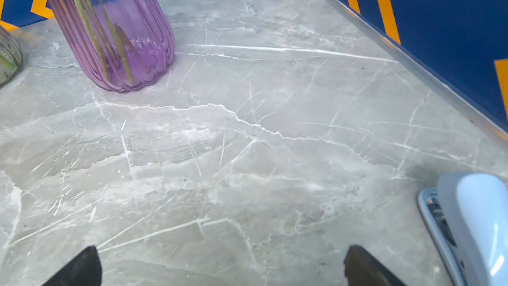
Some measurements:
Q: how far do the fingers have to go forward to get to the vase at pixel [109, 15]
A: I'd say 18.9 cm.
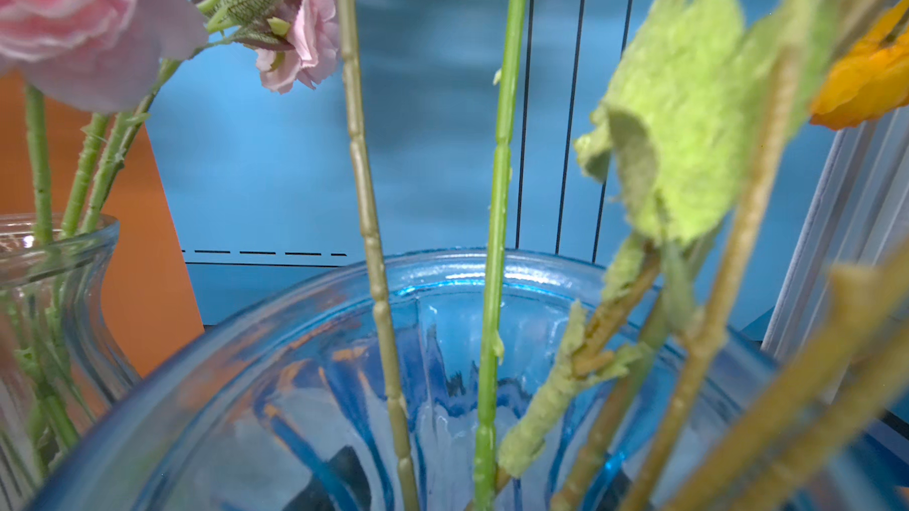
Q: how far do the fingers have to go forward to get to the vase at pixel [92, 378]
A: I'd say 6.1 cm.
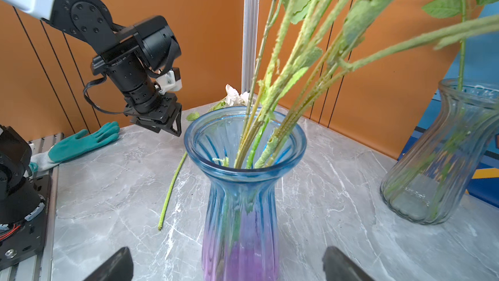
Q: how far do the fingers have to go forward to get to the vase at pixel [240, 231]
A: I'd say 6.8 cm.
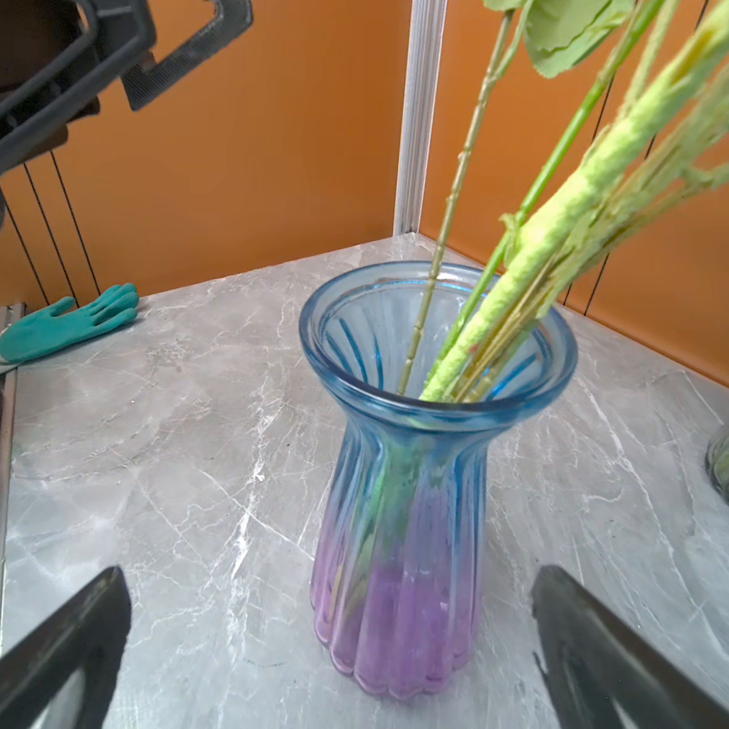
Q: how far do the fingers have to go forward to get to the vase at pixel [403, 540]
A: I'd say 6.4 cm.
